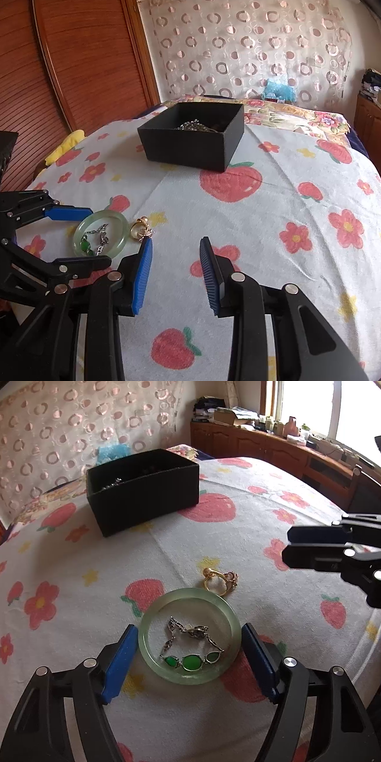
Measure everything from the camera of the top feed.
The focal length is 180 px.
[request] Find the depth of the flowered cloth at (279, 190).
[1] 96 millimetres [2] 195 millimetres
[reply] [2] 195 millimetres
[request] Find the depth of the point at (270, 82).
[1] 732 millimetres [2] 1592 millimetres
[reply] [2] 1592 millimetres
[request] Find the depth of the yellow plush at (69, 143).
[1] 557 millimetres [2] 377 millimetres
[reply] [1] 557 millimetres
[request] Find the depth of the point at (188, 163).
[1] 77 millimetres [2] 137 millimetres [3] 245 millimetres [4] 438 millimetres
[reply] [3] 245 millimetres
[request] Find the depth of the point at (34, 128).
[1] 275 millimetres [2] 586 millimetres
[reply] [2] 586 millimetres
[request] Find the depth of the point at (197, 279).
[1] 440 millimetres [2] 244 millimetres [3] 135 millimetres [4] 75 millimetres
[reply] [3] 135 millimetres
